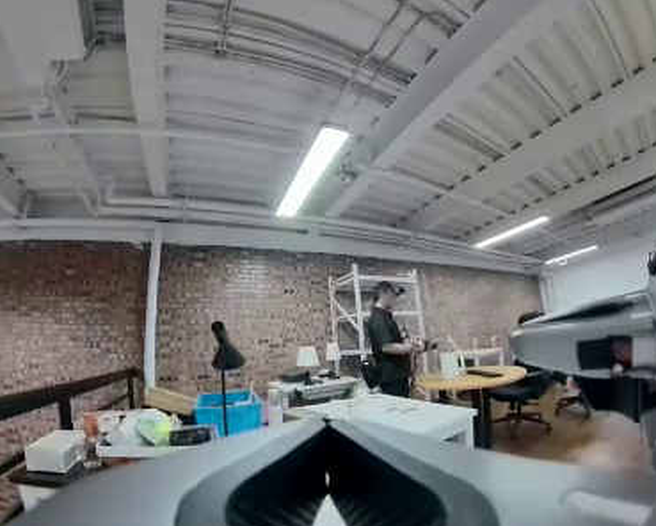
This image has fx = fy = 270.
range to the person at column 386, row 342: 2.1 m.
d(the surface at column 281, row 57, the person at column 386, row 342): 2.2 m.
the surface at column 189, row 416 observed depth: 1.0 m.
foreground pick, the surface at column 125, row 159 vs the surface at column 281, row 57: The surface at column 281, row 57.
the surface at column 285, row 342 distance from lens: 3.1 m.
